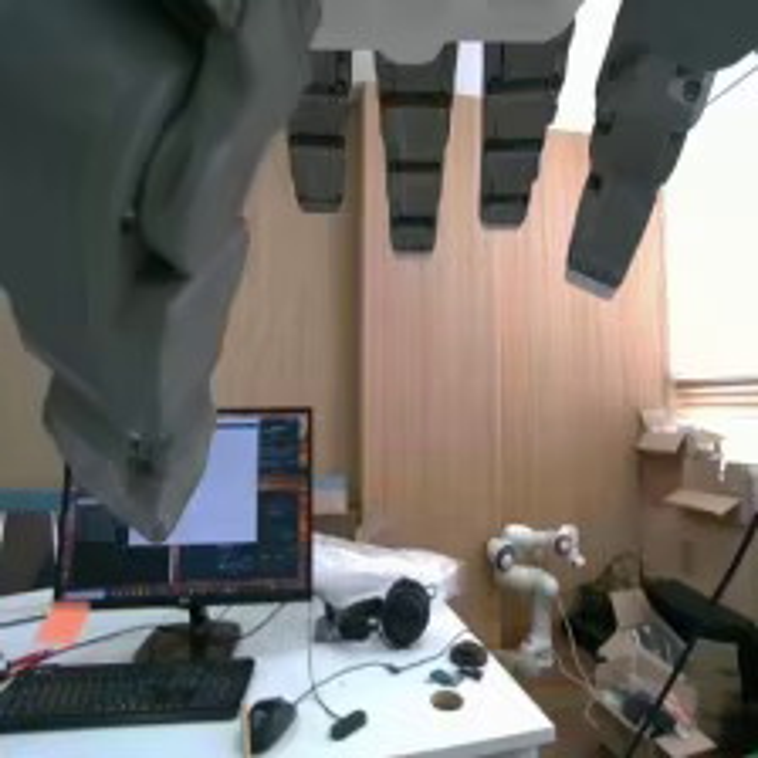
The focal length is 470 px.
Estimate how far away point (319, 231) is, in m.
2.797
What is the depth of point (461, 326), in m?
2.774
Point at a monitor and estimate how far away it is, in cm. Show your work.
Location: (241, 536)
Opposite edges: (62, 534), (309, 534)
Size in the image = 309 - 62 = 247 px
Actual size ~ 52.6 cm
Depth = focal length * actual size / size in the image = 470 * 52.6 / 247 = 100.1 cm
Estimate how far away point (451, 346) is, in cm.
274.5
